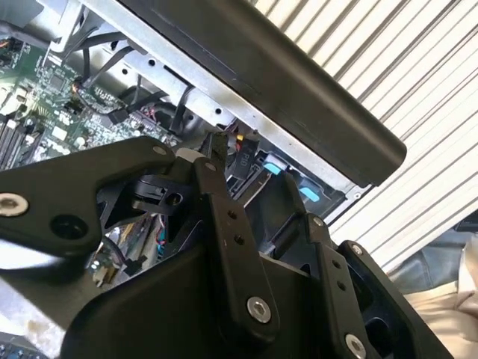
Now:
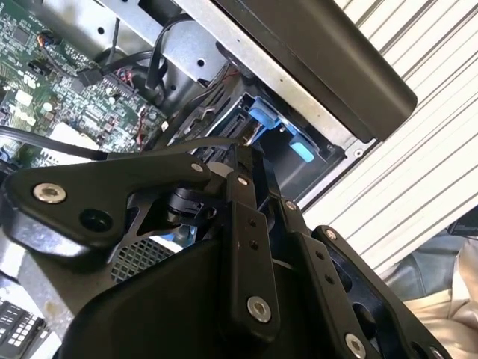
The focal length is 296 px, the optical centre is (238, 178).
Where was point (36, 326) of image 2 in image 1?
hidden
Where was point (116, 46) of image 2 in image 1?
[141, 85]
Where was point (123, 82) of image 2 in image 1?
[146, 117]
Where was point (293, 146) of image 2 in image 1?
[301, 190]
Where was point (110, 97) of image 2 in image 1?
[136, 130]
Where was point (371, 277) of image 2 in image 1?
on the gripper
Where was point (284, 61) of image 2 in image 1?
[292, 130]
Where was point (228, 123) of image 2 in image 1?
[246, 170]
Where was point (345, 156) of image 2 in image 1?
[346, 198]
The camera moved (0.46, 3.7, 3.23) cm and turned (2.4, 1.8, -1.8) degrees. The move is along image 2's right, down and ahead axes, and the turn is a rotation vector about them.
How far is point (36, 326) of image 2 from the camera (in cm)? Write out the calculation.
Same point in image 1: hidden, so can't triangulate
Depth ≈ 34.5 cm
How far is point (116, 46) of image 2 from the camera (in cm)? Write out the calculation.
Same point in image 1: (141, 85)
Lens distortion: small
Corrected for the turn = (141, 85) rotated by (-2.4, -1.8, 1.8) degrees = (135, 94)
Parallax in y = 94 - 46 = 48 px
Pixels from centre = 94 - 178 = -84 px
Depth = (focal length × move down - pixels from centre × move ahead) / parallax = (296 × 3.7 - (-84) × 3.23) / 48 = (1095.2 - (-271.32)) / 48 = 1366.52 / 48 = 28.5 cm
